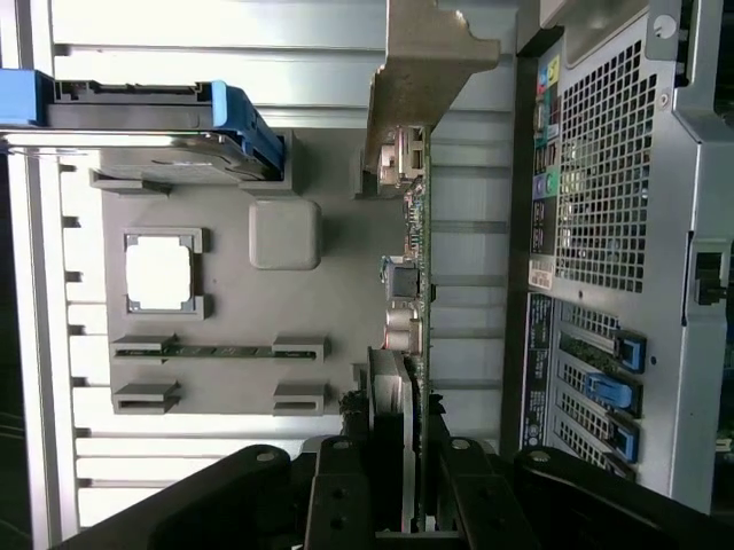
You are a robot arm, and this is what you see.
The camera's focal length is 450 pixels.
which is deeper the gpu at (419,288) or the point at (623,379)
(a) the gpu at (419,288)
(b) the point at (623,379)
b

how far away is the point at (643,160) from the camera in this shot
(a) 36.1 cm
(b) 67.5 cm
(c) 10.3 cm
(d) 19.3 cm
d

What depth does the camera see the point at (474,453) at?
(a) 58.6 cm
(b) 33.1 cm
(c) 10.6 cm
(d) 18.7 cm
c

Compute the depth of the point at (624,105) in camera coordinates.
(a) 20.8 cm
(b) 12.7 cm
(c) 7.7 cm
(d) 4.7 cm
a

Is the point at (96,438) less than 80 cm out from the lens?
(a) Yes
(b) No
a

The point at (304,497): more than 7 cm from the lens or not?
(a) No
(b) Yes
b

